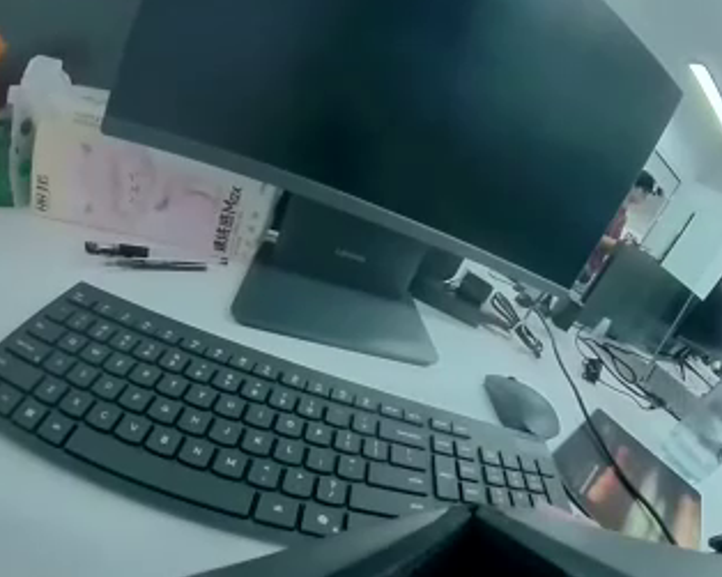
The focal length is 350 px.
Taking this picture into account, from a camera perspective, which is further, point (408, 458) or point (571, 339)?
point (571, 339)

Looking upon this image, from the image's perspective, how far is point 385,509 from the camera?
0.176 m

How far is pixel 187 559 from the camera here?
0.135 m

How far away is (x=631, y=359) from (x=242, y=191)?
0.909 meters

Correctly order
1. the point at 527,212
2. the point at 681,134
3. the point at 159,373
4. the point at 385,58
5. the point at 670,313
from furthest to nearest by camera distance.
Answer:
the point at 681,134 > the point at 670,313 > the point at 527,212 > the point at 385,58 > the point at 159,373

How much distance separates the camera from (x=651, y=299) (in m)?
0.742

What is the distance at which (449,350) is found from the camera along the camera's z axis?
1.360 feet

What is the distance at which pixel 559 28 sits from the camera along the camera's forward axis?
0.271m

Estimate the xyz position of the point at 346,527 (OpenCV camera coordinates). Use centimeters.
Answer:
(-1.4, 12.5, 16.2)

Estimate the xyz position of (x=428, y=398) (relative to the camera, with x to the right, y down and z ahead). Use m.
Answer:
(0.061, 0.104, 0.314)

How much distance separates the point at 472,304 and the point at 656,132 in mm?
353

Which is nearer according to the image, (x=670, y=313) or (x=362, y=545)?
(x=362, y=545)

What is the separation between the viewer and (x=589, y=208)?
356 mm

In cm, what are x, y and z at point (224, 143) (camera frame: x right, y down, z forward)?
(-12.2, -12.5, 30.5)

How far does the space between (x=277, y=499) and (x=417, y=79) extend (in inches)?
13.16

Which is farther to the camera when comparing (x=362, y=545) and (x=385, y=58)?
(x=385, y=58)

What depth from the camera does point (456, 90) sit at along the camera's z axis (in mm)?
299

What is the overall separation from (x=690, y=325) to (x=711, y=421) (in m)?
0.665

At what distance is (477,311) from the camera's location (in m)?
0.506

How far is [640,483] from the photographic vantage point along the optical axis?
27.0 centimetres

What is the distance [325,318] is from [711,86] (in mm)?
3987

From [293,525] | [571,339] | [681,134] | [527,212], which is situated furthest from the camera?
[681,134]

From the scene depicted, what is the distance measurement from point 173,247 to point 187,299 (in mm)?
100
